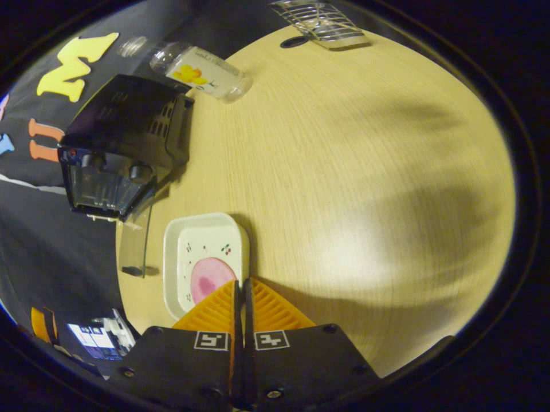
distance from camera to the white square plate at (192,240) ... 18.6 centimeters
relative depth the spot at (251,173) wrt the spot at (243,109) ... -2.6 centimeters
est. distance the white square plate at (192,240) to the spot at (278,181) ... 12.3 centimeters
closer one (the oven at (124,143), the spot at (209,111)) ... the oven at (124,143)
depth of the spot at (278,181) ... 14.3 centimeters
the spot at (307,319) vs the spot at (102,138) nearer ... the spot at (307,319)
